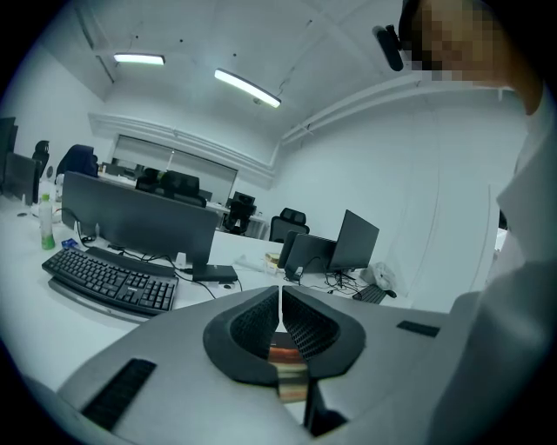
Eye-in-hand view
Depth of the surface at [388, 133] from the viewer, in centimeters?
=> 119.4
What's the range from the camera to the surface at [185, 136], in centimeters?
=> 220.6
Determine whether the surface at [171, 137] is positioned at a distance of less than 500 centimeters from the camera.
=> Yes
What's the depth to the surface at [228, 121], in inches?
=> 106.5
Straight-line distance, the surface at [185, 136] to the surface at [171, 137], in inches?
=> 21.3
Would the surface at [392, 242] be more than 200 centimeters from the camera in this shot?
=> No
